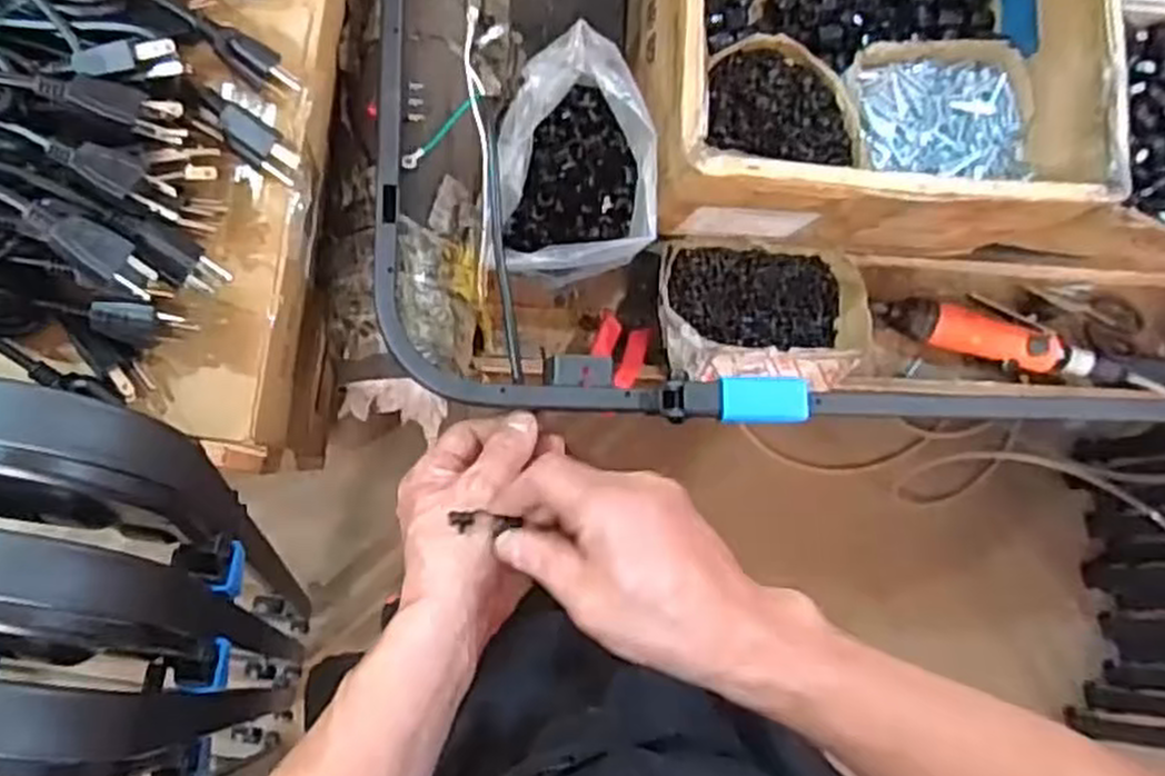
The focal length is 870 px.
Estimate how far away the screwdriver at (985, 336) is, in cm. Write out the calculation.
Edges: (874, 305), (1124, 374)
Real span across the line of sight: about 24.7 cm
Apparent span = sqrt((1124 - 874)^2 + (374 - 305)^2) = 259 px
Distance = focal length * real span / apparent span = 870 * 24.7 / 259 = 83.0 cm
